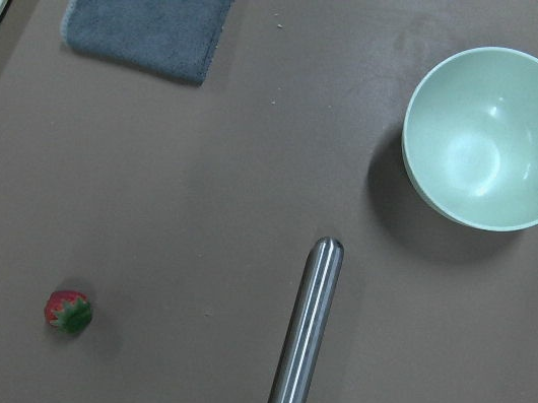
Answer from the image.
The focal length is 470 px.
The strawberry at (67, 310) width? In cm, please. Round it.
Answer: 3 cm
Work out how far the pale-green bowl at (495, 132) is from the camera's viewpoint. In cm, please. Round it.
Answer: 38 cm
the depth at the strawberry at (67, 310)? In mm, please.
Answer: 341 mm
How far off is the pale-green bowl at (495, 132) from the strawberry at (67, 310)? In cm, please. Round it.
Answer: 36 cm
